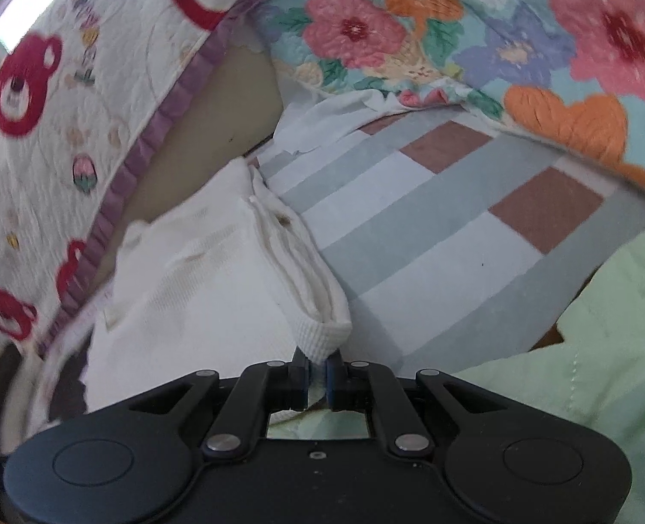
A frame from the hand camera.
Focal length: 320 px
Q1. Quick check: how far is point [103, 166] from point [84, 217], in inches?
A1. Estimated: 4.8 inches.

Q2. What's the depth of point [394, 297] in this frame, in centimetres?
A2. 19.0 centimetres from the camera.

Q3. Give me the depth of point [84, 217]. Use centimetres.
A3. Approximately 52.2 centimetres.

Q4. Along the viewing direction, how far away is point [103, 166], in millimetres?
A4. That's 483 millimetres.

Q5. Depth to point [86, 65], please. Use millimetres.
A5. Point [86, 65] sits about 375 millimetres away.

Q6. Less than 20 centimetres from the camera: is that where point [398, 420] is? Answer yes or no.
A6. yes

